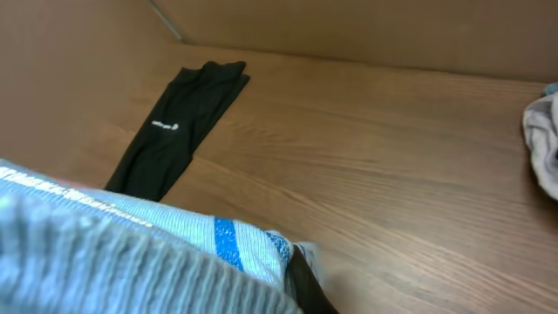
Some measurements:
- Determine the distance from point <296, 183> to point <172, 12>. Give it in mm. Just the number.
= 698
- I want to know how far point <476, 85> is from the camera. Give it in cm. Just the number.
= 57.6
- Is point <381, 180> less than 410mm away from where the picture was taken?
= nope
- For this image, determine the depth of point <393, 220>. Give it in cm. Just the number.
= 50.0
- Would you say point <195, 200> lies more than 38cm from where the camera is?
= yep
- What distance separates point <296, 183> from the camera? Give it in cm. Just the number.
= 59.8
